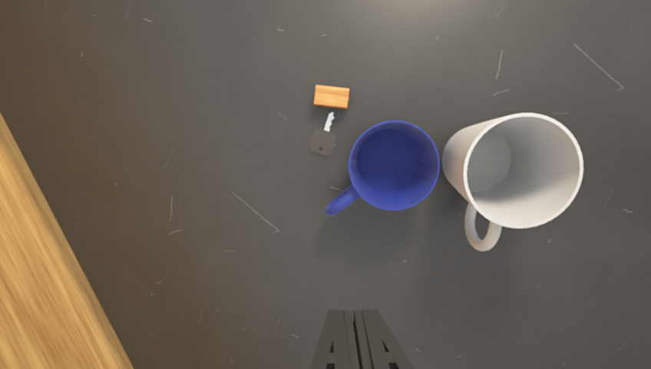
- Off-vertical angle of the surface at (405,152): 90 deg
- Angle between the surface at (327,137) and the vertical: 90 deg
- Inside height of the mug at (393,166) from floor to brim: 6cm
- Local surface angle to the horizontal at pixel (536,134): 86 deg
